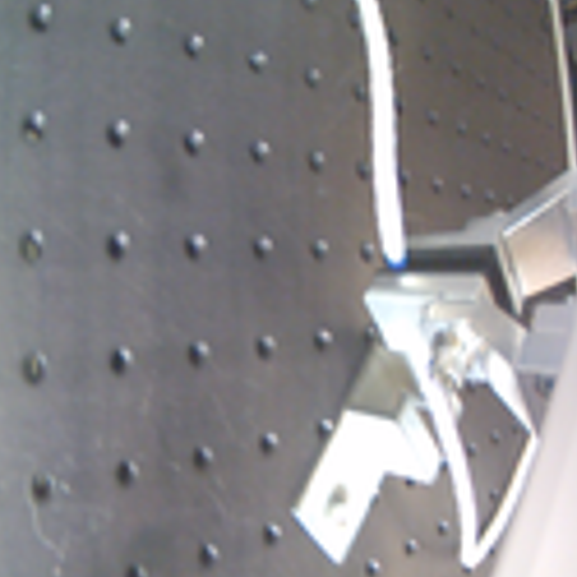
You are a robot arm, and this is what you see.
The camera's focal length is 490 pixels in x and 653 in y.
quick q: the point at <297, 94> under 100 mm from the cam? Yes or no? no
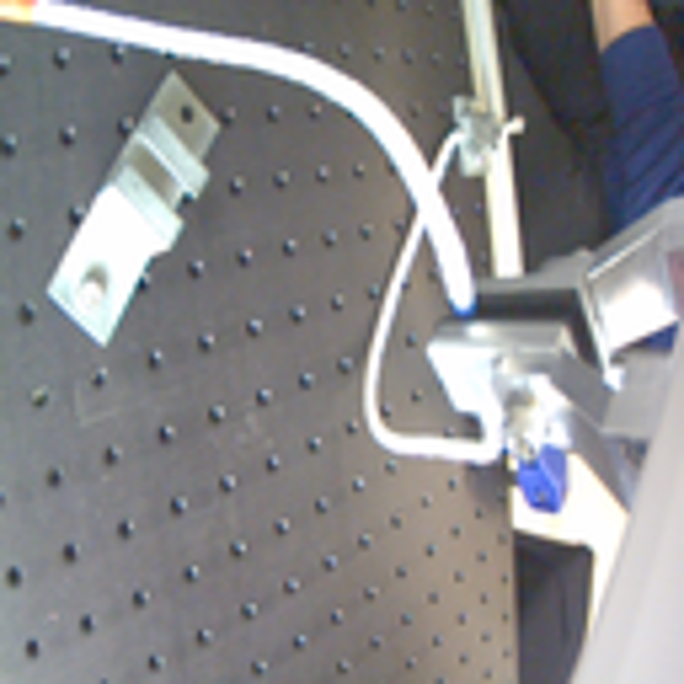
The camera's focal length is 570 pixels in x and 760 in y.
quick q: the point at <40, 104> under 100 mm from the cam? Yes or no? no
